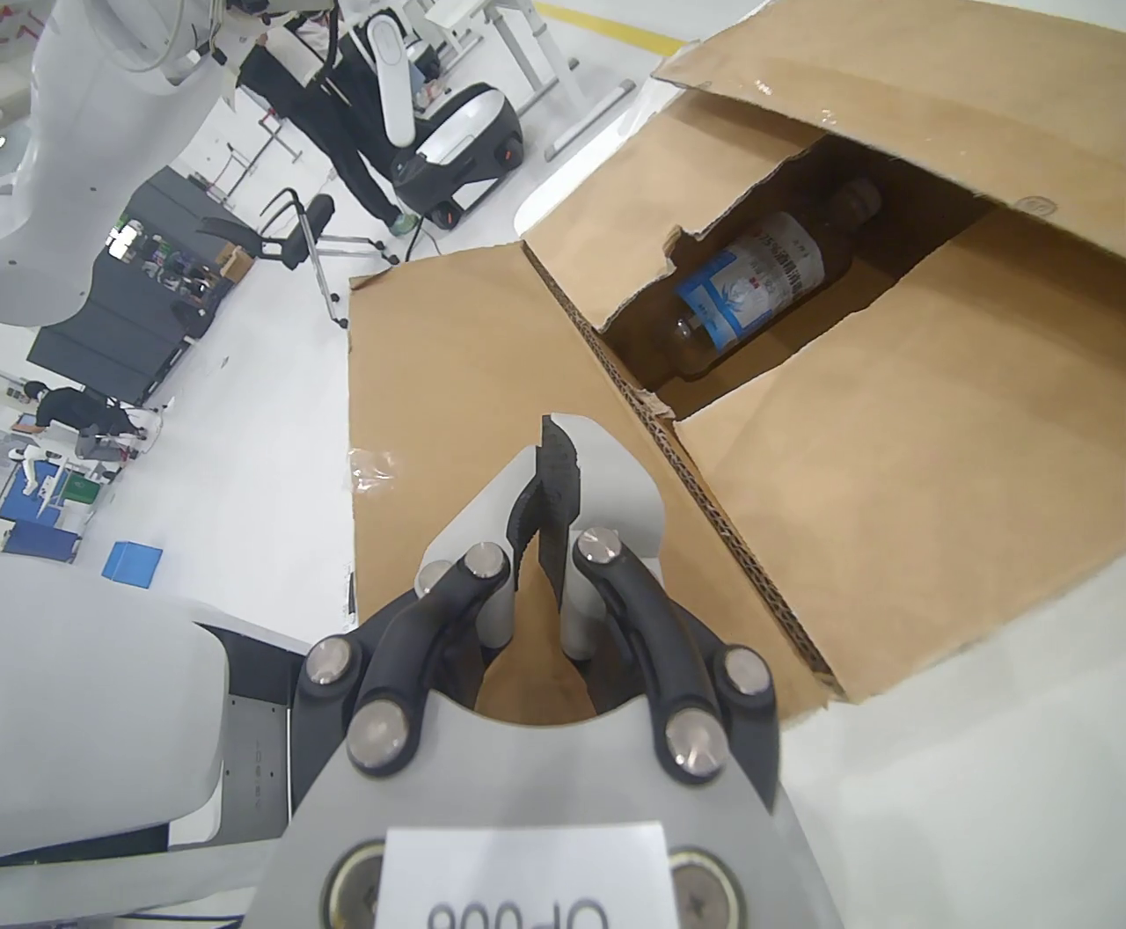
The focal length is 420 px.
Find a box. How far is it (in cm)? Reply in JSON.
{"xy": [904, 465], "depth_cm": 12.5}
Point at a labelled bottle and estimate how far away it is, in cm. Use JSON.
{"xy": [776, 266], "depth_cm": 27.5}
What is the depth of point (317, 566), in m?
1.620
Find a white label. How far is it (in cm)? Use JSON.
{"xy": [584, 875], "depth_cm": 4.3}
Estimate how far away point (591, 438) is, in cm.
11.4
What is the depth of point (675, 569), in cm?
14.1
